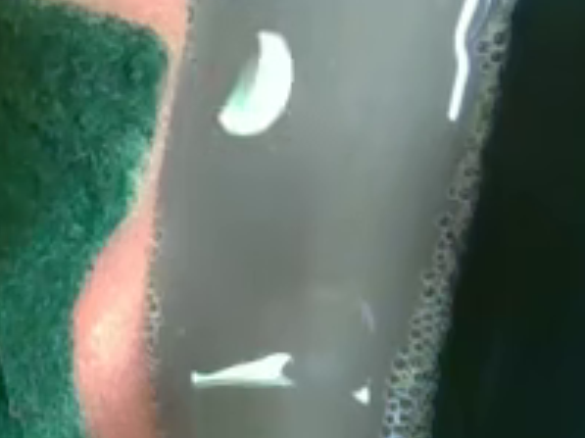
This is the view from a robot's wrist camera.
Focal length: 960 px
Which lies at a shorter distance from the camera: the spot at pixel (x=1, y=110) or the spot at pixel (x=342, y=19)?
The spot at pixel (x=1, y=110) sits closer.
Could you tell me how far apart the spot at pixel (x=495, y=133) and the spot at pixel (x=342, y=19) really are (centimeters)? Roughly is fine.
Just about 2 centimetres.
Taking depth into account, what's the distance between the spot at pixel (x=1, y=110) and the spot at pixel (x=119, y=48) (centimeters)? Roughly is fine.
1 centimetre
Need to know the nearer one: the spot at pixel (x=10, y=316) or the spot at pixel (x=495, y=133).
The spot at pixel (x=10, y=316) sits closer.
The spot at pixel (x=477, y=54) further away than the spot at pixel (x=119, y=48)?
Yes
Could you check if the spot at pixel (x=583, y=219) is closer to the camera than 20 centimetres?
Yes
